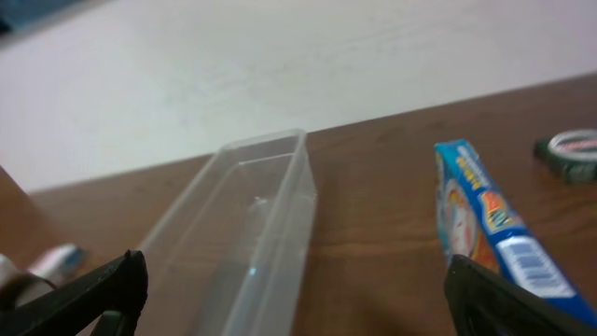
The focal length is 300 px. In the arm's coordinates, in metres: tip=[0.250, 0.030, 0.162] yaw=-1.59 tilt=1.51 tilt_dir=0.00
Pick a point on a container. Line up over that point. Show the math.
Container: pixel (225, 246)
Going straight down, the gripper lands: below the image
Error right in the image ≈ -0.151 m
Error up in the image ≈ 0.225 m
Image right, in the arm's axes = (cos(yaw), sin(yaw)) = (cos(-1.59), sin(-1.59)) = (-0.019, -1.000)
Image up, in the arm's axes = (-sin(yaw), cos(yaw)) = (1.000, -0.019)
Move = error right × image right + error up × image up = -0.151 × (-0.019, -1.000) + 0.225 × (1.000, -0.019) = (0.228, 0.147) m
Goal = tip + move = (0.250, 0.030) + (0.228, 0.147) = (0.478, 0.177) m
Distance to move = √(0.228² + 0.147²) = 0.271 m
Lined up before the move (within 0.02 m)? 0.271 ≥ 0.02, so no
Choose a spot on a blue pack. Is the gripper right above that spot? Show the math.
Blue pack: pixel (483, 231)
Going straight down, the gripper lands: below the image
Error right in the image ≈ 0.091 m
Error up in the image ≈ 0.072 m
Image right, in the arm's axes = (cos(yaw), sin(yaw)) = (cos(-1.59), sin(-1.59)) = (-0.019, -1.000)
Image up, in the arm's axes = (-sin(yaw), cos(yaw)) = (1.000, -0.019)
Move = error right × image right + error up × image up = 0.091 × (-0.019, -1.000) + 0.072 × (1.000, -0.019) = (0.070, -0.092) m
Goal = tip + move = (0.250, 0.030) + (0.070, -0.092) = (0.320, -0.062) m
Distance to move = √(0.070² + (-0.092)²) = 0.116 m
Lined up (within 0.02 m)? 0.116 ≥ 0.02, so no
